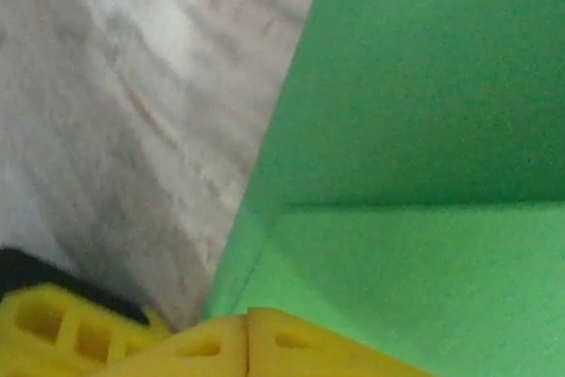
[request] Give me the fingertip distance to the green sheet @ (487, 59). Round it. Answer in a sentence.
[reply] The gap from the gripper tips to the green sheet @ (487, 59) is around 2 inches.
